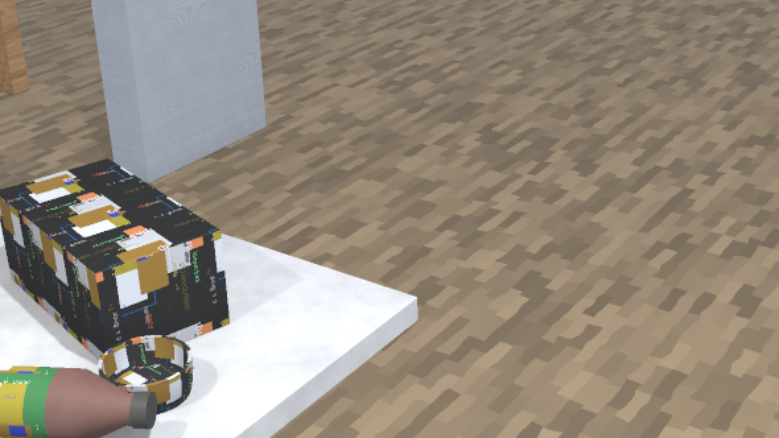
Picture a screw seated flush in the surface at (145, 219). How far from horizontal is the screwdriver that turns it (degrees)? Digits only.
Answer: 90
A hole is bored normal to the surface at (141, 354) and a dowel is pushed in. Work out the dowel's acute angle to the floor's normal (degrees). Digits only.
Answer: 84
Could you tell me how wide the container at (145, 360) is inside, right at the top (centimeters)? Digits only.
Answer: 7.4
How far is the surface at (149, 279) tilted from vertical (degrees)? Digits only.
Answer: 0
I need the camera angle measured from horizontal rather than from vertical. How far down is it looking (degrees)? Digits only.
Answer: 26
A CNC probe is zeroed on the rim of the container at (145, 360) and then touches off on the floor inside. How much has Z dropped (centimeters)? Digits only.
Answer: 2.8
